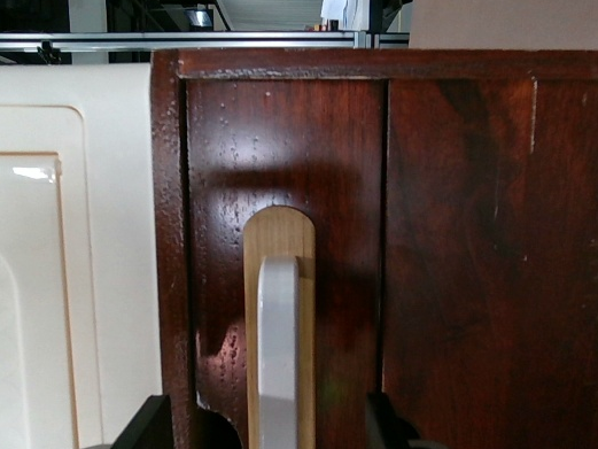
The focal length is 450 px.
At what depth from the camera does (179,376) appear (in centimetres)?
18.7

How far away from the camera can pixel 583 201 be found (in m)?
0.179

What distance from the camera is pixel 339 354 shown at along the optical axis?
0.605ft

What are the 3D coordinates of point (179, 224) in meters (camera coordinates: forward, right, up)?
(0.181, -0.049, 0.000)

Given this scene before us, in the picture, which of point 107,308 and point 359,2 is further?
point 359,2

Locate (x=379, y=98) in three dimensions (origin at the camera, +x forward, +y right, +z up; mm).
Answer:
(176, 31, 49)

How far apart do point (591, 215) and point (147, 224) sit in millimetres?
181

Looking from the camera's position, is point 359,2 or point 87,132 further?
point 359,2

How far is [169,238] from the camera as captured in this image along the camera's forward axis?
18.2cm

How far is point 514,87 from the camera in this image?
0.577ft

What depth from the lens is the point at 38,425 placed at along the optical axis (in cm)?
19.3

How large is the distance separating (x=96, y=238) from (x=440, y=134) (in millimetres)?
145

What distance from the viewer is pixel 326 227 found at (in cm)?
18.0

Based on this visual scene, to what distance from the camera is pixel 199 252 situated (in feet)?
0.601

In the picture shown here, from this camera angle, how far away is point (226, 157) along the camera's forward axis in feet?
0.587

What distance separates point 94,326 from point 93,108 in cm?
9.1

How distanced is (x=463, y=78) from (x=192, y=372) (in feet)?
0.537

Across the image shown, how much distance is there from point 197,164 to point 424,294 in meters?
0.106

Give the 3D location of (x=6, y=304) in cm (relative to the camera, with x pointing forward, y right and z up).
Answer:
(18.8, -12.6, -3.5)

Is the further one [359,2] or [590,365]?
[359,2]

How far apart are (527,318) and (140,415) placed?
0.153 meters
